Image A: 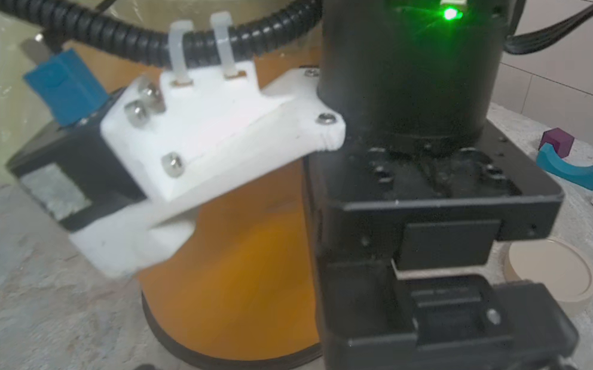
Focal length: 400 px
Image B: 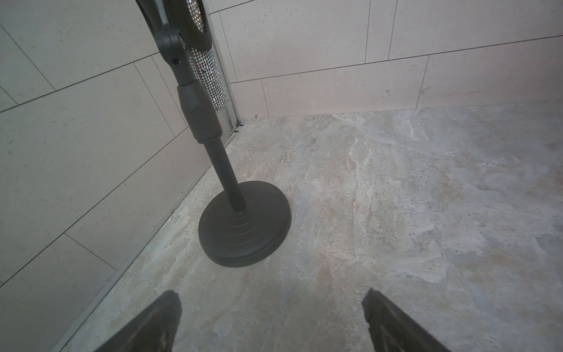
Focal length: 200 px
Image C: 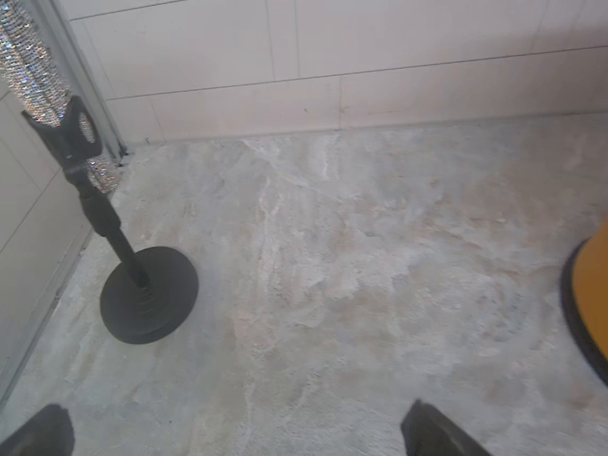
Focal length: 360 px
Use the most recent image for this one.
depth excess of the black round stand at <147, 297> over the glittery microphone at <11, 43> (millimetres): 177
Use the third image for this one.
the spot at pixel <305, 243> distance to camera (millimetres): 423
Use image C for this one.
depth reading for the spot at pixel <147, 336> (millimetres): 349
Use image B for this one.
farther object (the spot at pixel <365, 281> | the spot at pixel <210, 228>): spot at pixel <210, 228>
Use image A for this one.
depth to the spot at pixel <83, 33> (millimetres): 109
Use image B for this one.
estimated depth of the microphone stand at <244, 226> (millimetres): 217
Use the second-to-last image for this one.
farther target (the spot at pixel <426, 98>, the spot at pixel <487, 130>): spot at pixel <426, 98>
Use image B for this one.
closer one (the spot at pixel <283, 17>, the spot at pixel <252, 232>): spot at pixel <252, 232>
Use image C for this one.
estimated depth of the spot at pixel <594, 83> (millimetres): 533
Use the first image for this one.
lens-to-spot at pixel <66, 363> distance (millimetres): 354
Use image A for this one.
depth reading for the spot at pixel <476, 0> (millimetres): 91
